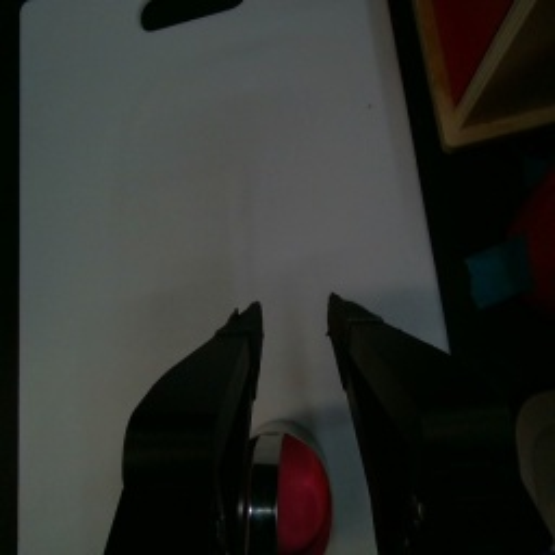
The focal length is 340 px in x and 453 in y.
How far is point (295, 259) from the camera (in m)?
0.226
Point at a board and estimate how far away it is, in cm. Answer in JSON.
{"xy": [194, 196], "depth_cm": 23.9}
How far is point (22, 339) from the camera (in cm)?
24.1
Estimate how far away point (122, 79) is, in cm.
25.8
